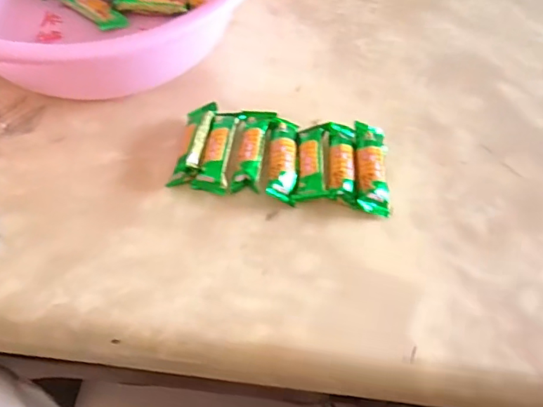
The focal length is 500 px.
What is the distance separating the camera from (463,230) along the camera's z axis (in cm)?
42.8

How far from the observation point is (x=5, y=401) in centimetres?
39.9

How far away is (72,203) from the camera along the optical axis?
1.408 ft

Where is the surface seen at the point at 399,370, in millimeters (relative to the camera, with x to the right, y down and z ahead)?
(94, 123, 365)

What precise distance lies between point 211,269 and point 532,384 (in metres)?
0.26

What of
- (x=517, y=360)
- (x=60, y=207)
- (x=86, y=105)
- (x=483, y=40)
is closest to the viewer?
(x=517, y=360)

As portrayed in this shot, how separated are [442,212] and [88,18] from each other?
0.44 m

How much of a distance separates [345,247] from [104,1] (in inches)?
15.17

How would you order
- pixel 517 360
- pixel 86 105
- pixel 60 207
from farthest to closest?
pixel 86 105 > pixel 60 207 > pixel 517 360

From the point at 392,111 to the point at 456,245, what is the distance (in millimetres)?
153

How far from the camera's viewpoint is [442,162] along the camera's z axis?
46.5 centimetres

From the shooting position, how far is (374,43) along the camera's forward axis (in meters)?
0.56

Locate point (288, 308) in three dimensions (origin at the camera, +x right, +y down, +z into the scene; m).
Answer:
(0.013, 0.081, 0.385)

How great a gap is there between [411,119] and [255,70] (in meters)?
0.17

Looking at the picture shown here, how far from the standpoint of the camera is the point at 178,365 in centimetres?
37.8

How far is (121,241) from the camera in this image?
0.41 m

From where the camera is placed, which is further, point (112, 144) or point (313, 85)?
point (313, 85)

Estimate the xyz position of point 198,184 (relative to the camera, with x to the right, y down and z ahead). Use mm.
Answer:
(-64, -16, 437)

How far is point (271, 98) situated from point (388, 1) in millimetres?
228

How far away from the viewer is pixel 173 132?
1.537 feet

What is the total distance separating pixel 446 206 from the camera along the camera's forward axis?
0.44 m

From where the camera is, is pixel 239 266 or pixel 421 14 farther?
pixel 421 14

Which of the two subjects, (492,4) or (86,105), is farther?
(492,4)
